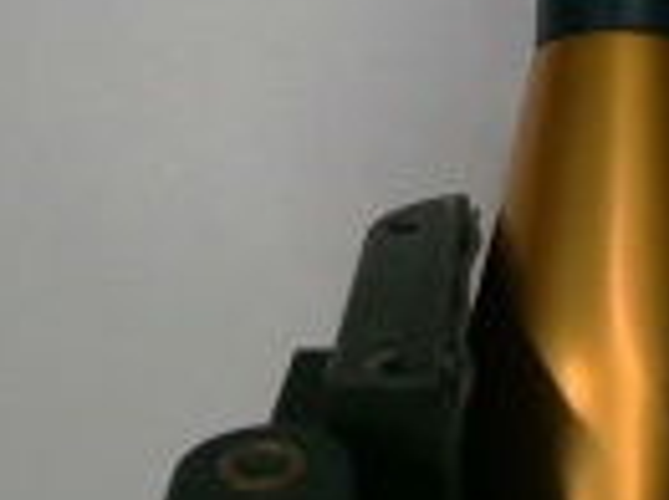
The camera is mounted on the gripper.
(1) Tell me the distance between the camera and the point at (99, 278). Measure in mm.
Solution: 145 mm
(2) How far off is the point at (278, 288) from whoever took this picture? Measure in mm.
Solution: 140 mm
(3) depth from camera for the point at (528, 293)
Measure in mm.
Solution: 83 mm
(4) what is distance of the point at (293, 232) to the camera
Measure in mm.
Solution: 141 mm
(5) Can you tell if the point at (441, 420) is closer to the camera than the point at (446, 170)? Answer yes or no.
Solution: yes
(6) What is the direct line distance between the point at (528, 293) and the point at (293, 232)? Measure in mm.
Solution: 61 mm
